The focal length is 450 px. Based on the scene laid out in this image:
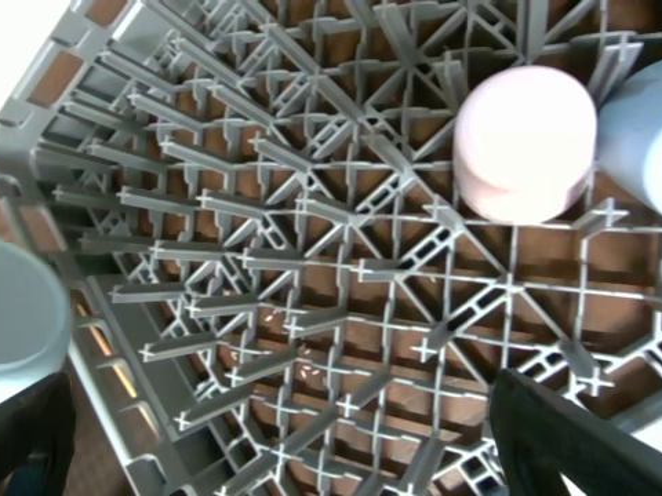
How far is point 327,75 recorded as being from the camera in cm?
34.0

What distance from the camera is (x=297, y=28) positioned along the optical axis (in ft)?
1.151

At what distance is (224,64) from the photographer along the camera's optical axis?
365mm

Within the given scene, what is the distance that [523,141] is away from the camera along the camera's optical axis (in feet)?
0.677

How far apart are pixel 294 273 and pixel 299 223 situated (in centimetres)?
4.0

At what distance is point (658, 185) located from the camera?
0.193 m

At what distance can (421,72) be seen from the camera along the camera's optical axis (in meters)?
0.315

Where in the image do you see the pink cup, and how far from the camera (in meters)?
(524,145), 0.206 meters

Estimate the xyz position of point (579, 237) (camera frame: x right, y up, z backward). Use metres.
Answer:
(0.149, 0.006, -0.285)

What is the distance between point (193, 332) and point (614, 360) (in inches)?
11.90

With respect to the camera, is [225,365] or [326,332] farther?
[225,365]

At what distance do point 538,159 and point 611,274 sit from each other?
0.118m

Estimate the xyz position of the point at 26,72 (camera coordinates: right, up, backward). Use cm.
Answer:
(-26.1, 15.2, -35.8)

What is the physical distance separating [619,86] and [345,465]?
0.956ft

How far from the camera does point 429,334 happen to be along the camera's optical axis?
29.2 cm

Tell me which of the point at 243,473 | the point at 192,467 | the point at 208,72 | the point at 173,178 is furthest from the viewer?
the point at 173,178

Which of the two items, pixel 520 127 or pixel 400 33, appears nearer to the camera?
pixel 520 127

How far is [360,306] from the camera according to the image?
0.336 metres

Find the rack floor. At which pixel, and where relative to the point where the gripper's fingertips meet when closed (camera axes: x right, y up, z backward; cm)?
(262, 248), offset (-4.6, 3.4, -26.6)
